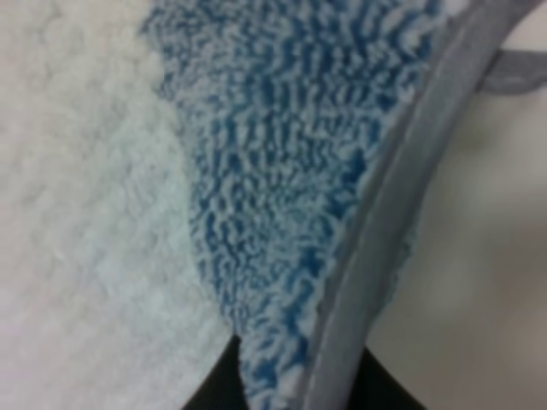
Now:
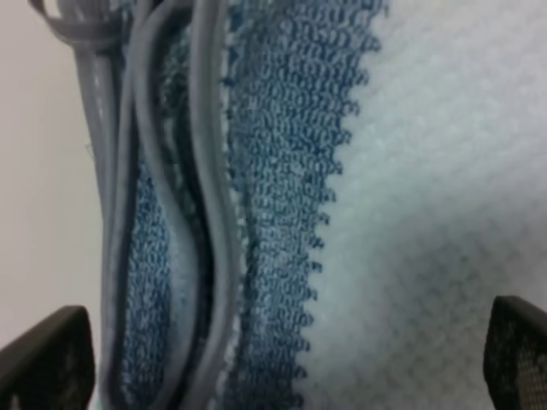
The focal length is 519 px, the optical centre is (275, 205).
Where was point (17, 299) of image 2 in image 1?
out of view
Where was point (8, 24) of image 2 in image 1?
out of view
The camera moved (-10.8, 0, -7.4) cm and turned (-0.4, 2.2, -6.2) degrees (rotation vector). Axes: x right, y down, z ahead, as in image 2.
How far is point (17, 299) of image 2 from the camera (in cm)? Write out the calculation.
Match in image 1: out of view, so can't triangulate
Estimated depth ≈ 19.5 cm
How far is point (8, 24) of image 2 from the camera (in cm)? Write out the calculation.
Match in image 1: out of view, so can't triangulate
Estimated depth ≈ 15.7 cm
